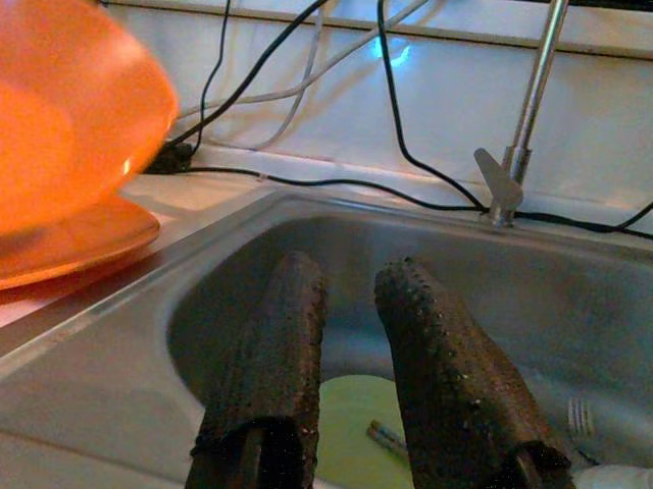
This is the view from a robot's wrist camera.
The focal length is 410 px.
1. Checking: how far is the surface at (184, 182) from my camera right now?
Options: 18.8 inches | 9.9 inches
18.8 inches
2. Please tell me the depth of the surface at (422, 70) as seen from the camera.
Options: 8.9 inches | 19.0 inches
19.0 inches
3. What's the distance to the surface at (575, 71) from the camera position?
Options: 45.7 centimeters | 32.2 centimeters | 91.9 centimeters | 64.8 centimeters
45.7 centimeters
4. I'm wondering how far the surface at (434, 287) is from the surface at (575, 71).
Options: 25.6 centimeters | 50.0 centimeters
50.0 centimeters
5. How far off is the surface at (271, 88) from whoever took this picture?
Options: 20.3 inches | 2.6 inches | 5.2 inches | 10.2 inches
20.3 inches
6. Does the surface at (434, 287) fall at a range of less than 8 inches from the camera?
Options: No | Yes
Yes
